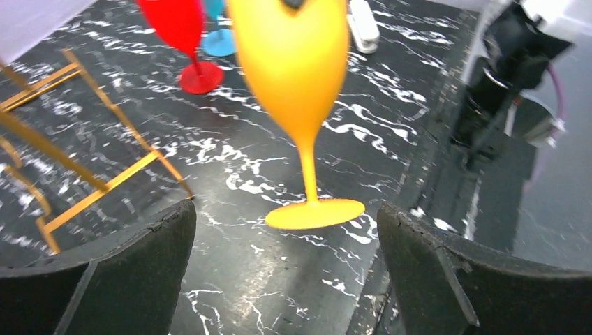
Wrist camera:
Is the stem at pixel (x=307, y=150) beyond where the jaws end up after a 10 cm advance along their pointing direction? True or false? False.
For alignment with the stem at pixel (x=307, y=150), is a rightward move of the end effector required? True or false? True.
